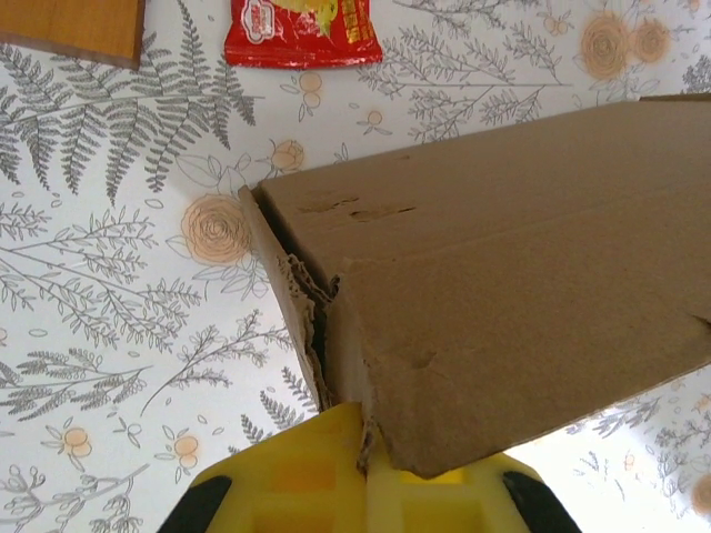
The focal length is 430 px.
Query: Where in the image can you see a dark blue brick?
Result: not in view
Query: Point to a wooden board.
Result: [72, 27]
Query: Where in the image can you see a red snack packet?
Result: [302, 31]
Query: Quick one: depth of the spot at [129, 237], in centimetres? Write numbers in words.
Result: twenty-three centimetres
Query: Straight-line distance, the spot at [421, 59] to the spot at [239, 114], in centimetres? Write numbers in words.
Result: twelve centimetres
